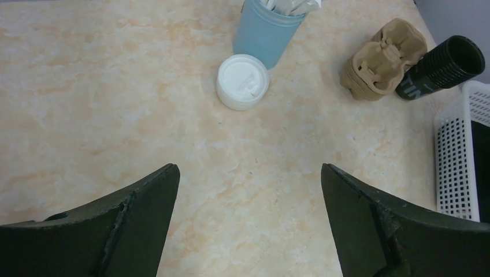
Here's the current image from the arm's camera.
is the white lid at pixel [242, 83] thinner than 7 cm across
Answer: no
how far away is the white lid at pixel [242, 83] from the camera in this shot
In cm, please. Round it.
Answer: 46 cm
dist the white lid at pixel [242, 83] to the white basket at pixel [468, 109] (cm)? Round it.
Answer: 45 cm
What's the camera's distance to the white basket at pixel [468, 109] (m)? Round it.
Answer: 0.49 m
